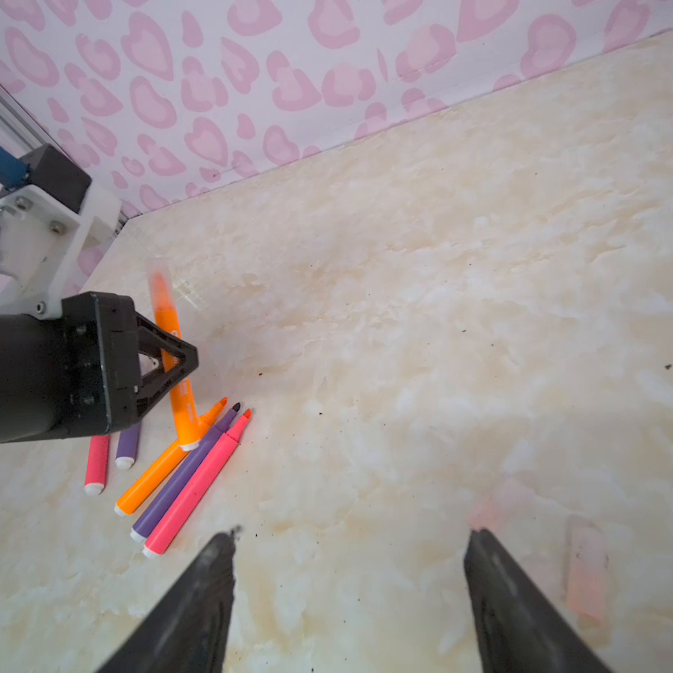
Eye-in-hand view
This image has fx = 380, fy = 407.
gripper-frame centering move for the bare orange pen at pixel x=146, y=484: 16.8 cm left / 16.1 cm down
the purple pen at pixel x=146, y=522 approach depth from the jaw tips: 14.4 cm
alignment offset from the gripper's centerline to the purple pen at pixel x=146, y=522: 15.6 cm left / 16.7 cm down
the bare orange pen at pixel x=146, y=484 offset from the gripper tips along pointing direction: 17.4 cm
